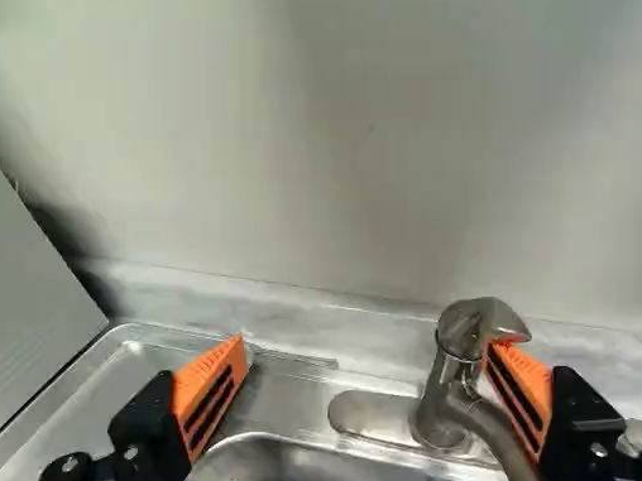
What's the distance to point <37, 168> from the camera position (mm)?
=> Approx. 440 mm.
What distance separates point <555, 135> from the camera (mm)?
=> Approx. 233 mm.
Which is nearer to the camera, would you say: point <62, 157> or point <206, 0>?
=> Point <206, 0>.
